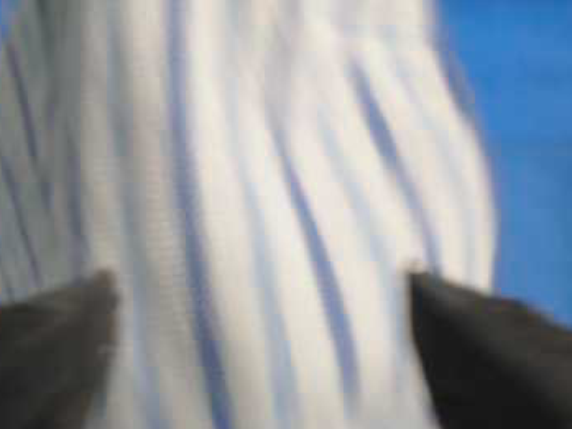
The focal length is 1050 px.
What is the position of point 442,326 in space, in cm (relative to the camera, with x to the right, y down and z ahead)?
(2.1, 1.5, 14.0)

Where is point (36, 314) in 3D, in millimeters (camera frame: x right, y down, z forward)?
(-32, 13, 135)

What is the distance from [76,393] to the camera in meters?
0.143

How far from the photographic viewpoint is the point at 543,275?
632 mm

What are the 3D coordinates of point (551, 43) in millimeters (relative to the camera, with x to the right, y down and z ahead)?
(179, -115, 717)

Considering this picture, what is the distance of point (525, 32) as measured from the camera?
721 millimetres

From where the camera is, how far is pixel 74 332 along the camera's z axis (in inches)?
5.52

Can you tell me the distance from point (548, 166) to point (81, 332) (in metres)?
0.562

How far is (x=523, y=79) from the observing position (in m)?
0.702

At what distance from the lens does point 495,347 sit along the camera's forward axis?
11.9 centimetres

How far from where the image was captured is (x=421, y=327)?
0.502 feet

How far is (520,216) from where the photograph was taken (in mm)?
652

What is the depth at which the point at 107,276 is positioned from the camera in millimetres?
159
